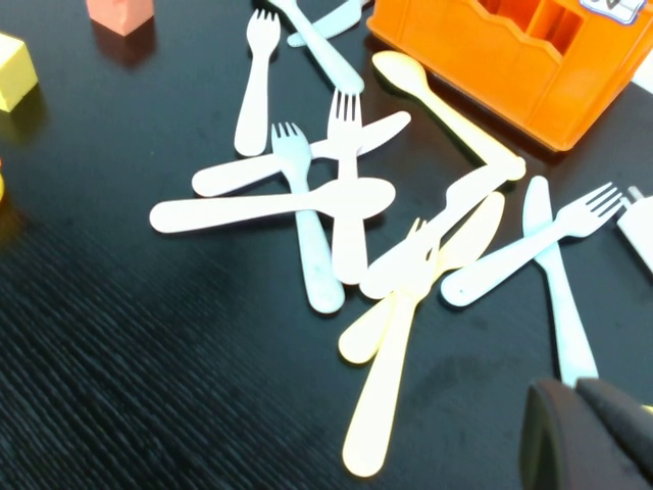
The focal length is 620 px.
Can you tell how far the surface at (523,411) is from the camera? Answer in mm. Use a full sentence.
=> Along the camera's viewing axis, the surface at (523,411) is 360 millimetres out.
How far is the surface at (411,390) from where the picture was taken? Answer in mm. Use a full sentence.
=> The estimated depth of the surface at (411,390) from the camera is 351 millimetres.
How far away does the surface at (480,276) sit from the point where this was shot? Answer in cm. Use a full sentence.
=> The depth of the surface at (480,276) is 38.9 centimetres.
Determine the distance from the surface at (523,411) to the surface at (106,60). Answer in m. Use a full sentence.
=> Measured point to point, the surface at (523,411) and the surface at (106,60) are 0.378 metres apart.
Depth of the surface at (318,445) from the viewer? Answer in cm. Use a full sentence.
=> Along the camera's viewing axis, the surface at (318,445) is 32.8 centimetres out.
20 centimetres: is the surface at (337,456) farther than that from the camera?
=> Yes
